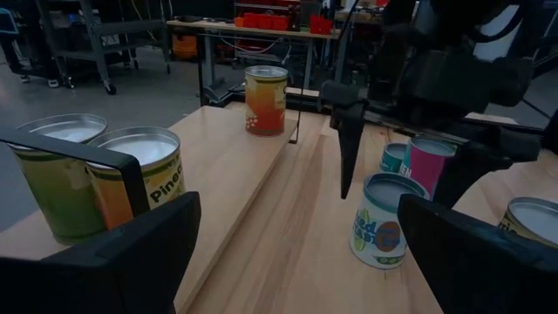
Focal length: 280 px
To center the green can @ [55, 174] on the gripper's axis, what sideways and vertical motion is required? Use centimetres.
left 18.2 / down 2.8
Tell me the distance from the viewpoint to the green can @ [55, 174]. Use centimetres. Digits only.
21.2
